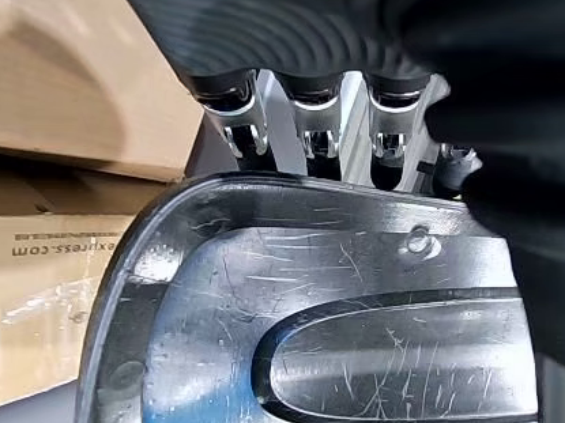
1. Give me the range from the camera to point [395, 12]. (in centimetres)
Point [395, 12] sits about 7.1 centimetres away.
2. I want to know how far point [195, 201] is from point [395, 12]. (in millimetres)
Approximately 94 millimetres.
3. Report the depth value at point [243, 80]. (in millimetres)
About 134 millimetres.
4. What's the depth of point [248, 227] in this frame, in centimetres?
Maybe 17.7 centimetres.
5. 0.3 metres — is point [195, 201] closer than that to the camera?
Yep.
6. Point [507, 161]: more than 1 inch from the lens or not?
Yep.
